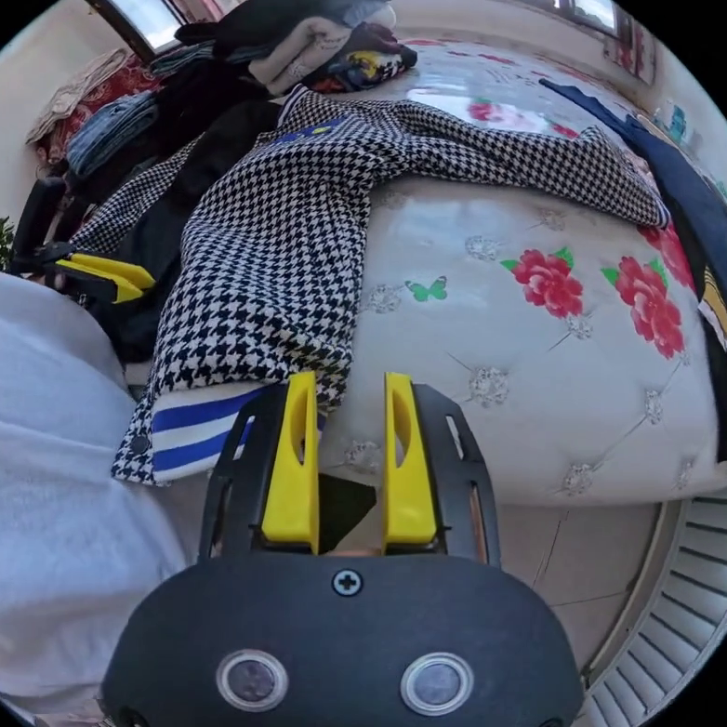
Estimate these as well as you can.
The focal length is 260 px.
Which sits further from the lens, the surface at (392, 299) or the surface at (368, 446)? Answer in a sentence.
The surface at (392, 299) is the farther one.

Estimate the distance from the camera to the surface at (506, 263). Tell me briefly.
Close to 21.1 centimetres.

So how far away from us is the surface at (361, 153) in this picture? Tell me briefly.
20.8 centimetres, roughly.

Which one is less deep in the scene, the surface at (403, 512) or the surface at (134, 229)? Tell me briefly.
the surface at (403, 512)

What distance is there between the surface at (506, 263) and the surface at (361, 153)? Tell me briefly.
Close to 17.0 centimetres.

